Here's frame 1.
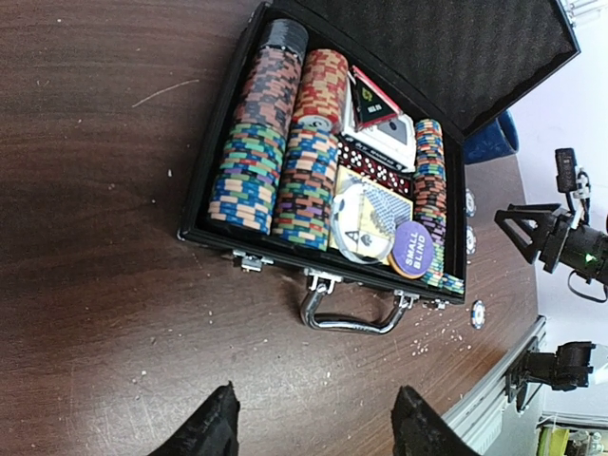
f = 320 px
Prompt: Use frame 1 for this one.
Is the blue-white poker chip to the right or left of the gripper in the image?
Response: right

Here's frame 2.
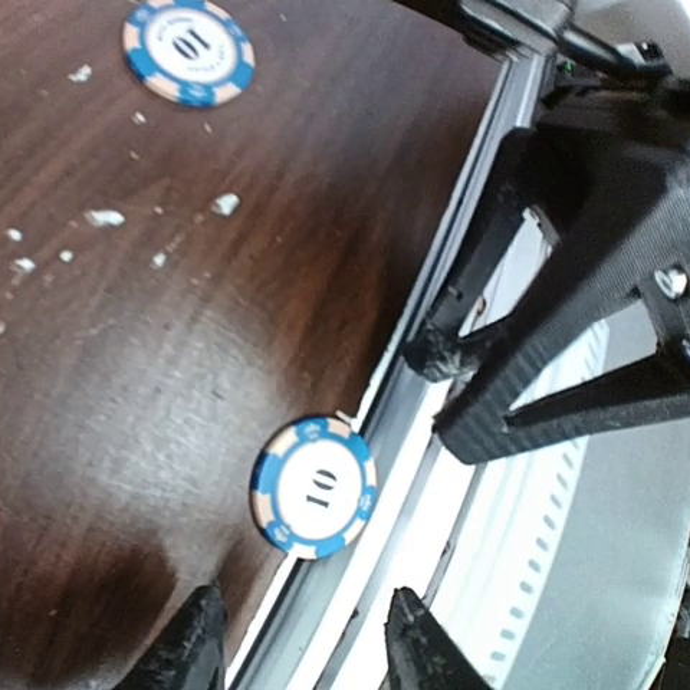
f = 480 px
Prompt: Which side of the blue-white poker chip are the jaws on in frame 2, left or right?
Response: right

